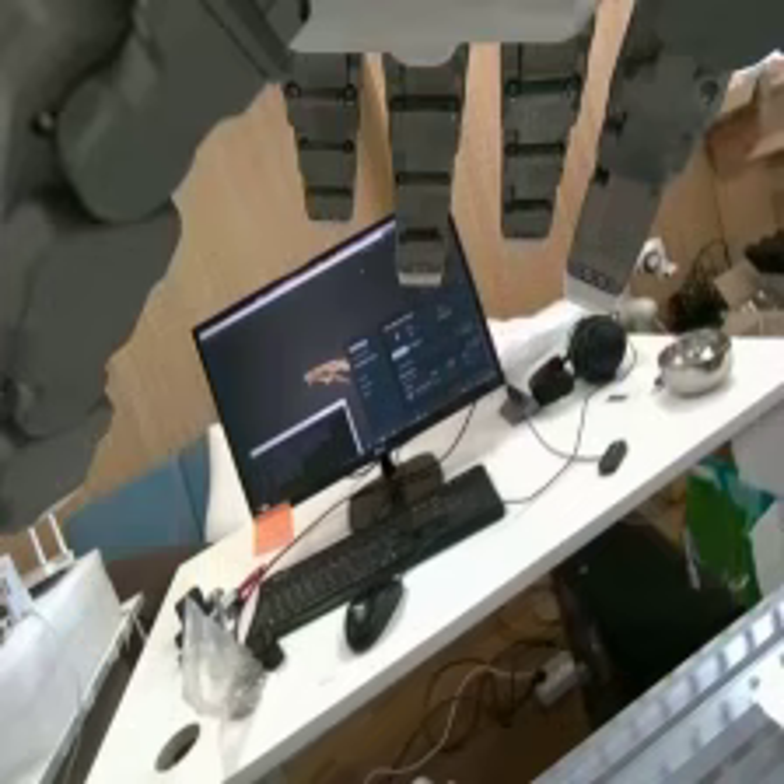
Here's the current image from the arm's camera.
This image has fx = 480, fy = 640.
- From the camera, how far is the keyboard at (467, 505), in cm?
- 78.7 centimetres
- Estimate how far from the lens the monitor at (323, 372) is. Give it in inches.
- 37.0 inches
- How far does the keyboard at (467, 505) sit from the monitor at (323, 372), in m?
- 0.344 metres
